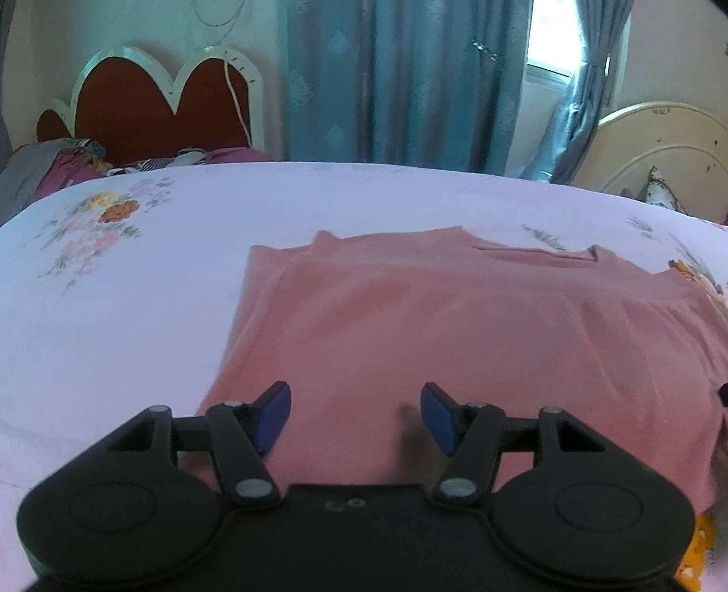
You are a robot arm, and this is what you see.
Q1. camera to the floral bedsheet at (147, 317) longer than camera to the spot at (168, 87)? Yes or no?
A1. no

Q2. How far back from the lens is the spot at (533, 157) (inches)?
A2. 48.3

Q3. Let me check the distance from the floral bedsheet at (147, 317) to the spot at (466, 79). I need it in inches.
A3. 47.8

Q4. Between the spot at (479, 89) and the spot at (533, 157), how far is it (inches)?
A4. 15.3

